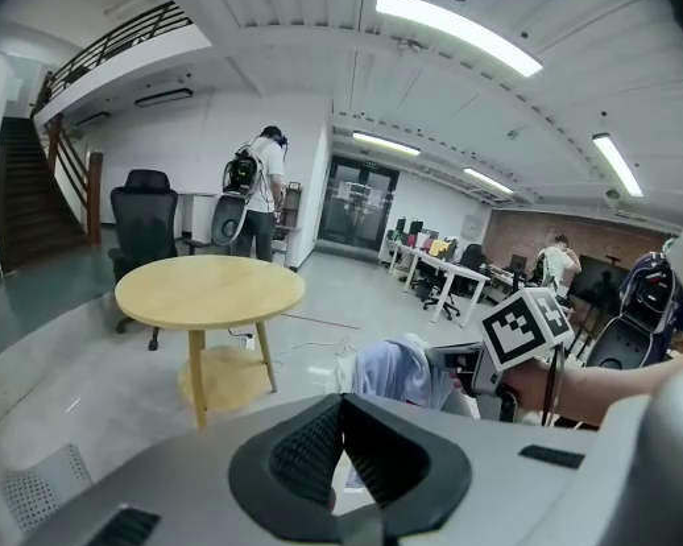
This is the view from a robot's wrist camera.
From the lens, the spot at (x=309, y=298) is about 2.31 m away.
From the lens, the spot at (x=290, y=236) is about 2.91 m away.
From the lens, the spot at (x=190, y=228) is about 2.83 m away.
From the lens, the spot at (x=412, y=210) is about 5.12 m away.
